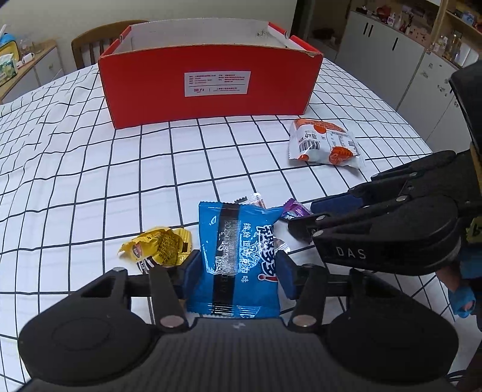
Say how far the blue snack packet at (238, 256) is from the crumpled yellow wrapper at (159, 246). Reply in plain English. 53 mm or so.
So how much further back is the red box at (211, 84) than the checked tablecloth at (90, 181), then? Reply in plain English. Roughly 36 mm.
Which is farther out, the crumpled yellow wrapper at (159, 246) or the spot at (95, 231)? Reply in plain English. The spot at (95, 231), I'd say.
Where along the depth axis is the blue snack packet at (238, 256), counting from the camera? Reply in plain English. Approximately 149 mm.
Find the depth of the spot at (210, 32). Reply in plain English. It's roughly 346 mm from the lens.
distance camera the spot at (239, 309)
Reply in plain English. I'd say 137 mm.
the spot at (372, 142) further from lens than the spot at (195, 218)
Write 1 for yes and 0 for no. 1
